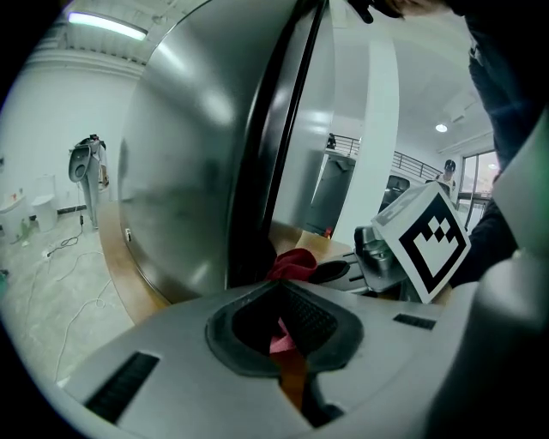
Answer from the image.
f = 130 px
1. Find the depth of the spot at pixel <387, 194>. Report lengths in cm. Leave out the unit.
144.9
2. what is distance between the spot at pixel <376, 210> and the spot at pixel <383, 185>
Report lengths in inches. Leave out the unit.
6.7
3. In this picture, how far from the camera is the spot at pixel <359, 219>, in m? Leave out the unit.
0.781
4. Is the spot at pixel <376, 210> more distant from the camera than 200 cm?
no
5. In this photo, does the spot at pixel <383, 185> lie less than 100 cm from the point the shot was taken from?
yes
